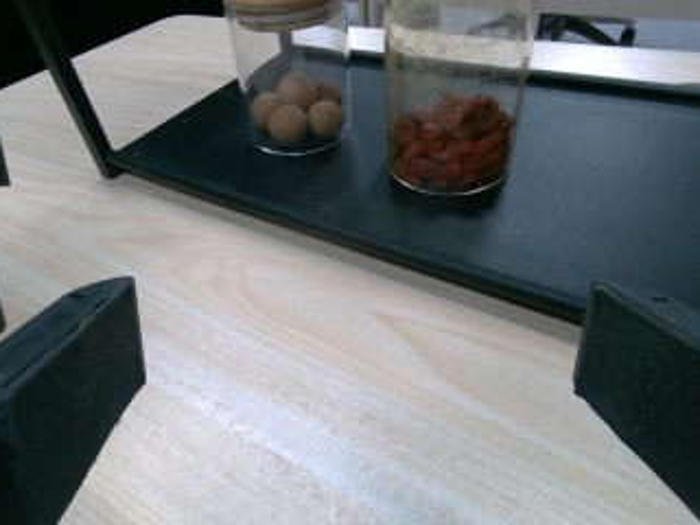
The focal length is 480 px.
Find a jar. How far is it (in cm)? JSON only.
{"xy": [458, 40], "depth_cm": 18.9}
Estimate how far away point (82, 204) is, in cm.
28.4
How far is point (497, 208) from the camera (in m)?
0.226
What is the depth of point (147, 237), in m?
0.253
